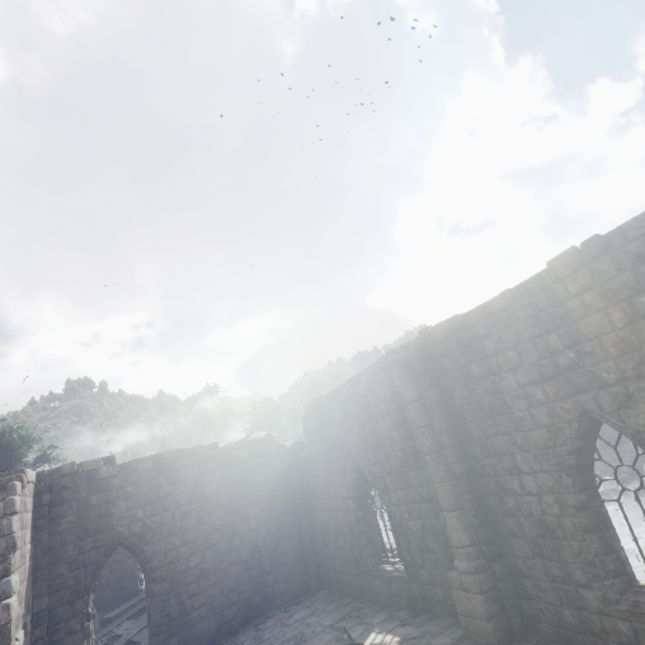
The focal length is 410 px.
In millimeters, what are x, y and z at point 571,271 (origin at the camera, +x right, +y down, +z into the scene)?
(4701, -965, 7193)

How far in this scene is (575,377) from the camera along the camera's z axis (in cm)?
742

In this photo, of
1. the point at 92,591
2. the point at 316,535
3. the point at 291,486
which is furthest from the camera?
the point at 291,486

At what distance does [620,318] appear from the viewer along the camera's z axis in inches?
260

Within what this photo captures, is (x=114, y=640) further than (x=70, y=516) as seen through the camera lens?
Yes

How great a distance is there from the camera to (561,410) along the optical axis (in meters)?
7.74

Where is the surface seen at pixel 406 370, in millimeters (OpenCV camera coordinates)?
(2286, 1235, 10734)

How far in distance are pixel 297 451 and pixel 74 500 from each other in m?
8.16

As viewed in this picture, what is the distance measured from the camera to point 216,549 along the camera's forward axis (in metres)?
16.4

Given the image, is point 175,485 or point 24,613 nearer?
point 24,613

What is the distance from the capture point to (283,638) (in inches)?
543

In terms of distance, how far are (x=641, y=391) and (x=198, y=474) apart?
15409 mm

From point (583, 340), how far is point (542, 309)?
0.96 m

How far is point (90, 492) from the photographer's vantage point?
1542cm

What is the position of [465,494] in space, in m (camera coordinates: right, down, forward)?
(3.43, 4.04, 9.71)

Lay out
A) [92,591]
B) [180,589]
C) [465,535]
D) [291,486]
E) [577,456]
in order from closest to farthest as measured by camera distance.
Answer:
1. [577,456]
2. [465,535]
3. [92,591]
4. [180,589]
5. [291,486]

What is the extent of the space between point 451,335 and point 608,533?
483 cm

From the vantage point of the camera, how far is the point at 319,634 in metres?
13.2

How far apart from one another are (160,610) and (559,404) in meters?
14.8

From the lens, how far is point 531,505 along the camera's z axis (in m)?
8.57

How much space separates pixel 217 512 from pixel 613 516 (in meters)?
25.0

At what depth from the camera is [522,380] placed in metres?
8.42

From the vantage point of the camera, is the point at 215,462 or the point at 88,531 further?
the point at 215,462
